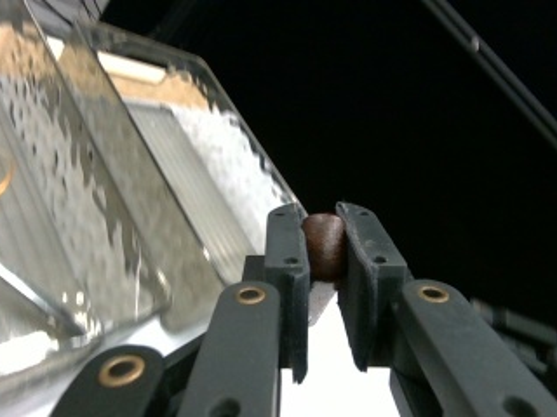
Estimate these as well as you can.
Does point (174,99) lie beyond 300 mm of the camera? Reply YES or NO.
YES
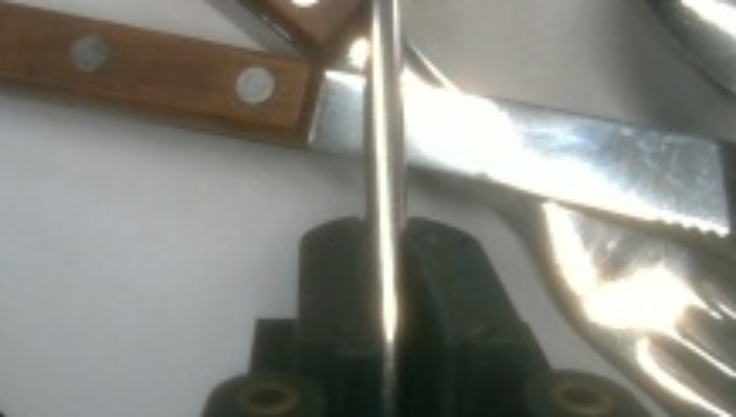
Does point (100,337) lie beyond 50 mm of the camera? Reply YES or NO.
YES
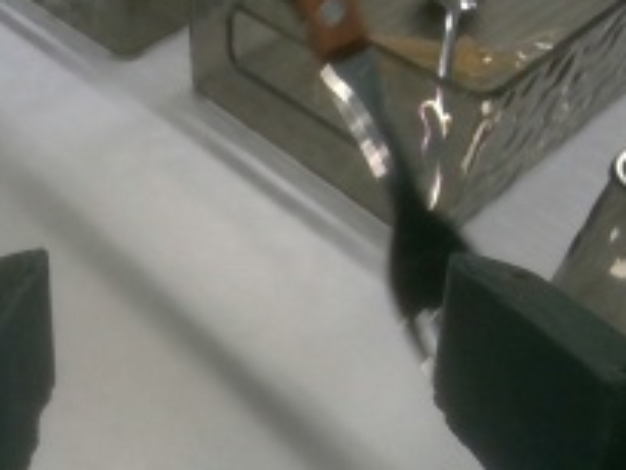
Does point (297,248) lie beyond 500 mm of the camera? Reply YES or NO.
NO
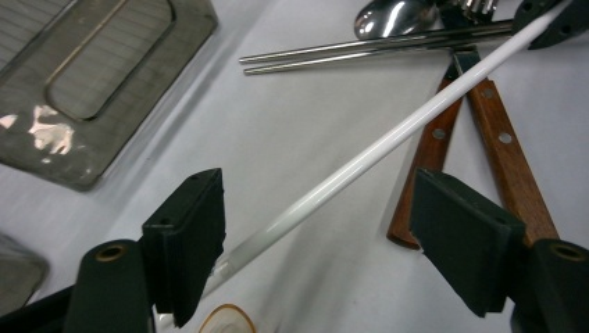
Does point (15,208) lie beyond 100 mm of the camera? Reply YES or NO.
YES
